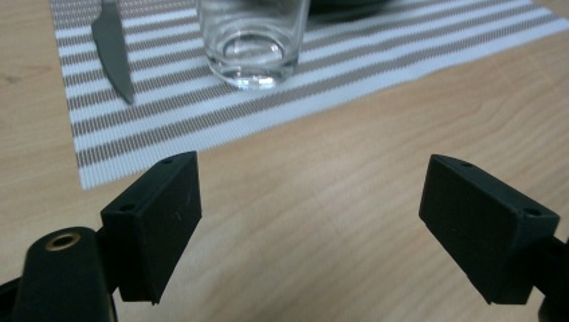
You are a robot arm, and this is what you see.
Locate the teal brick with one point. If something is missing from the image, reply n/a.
n/a

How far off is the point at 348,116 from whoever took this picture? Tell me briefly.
Roughly 18.8cm from the viewpoint.

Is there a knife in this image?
yes

